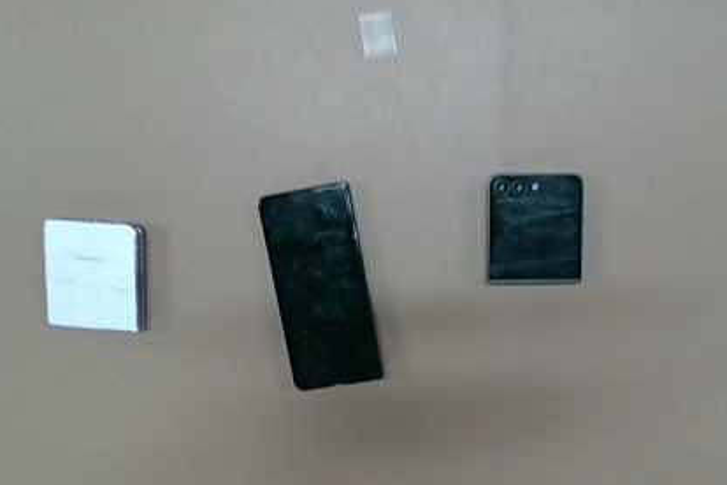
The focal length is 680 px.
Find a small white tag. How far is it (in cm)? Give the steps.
Pixel: (376, 27)
Edge pixels: (373, 12), (381, 57)
Size in the image = √((381 - 373)² + (57 - 12)²) = 46 px
True size ≈ 3.3 cm
Depth = focal length · true size / size in the image = 680 · 3.3 / 46 = 48.8 cm
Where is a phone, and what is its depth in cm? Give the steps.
Pixel: (309, 229)
Edge pixels: (302, 190), (340, 383)
Size in the image = √((340 - 302)² + (383 - 190)²) = 197 px
True size ≈ 15.5 cm
Depth = focal length · true size / size in the image = 680 · 15.5 / 197 = 53.5 cm
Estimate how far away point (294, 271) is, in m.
0.529
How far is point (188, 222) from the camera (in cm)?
53.0
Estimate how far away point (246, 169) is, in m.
0.521
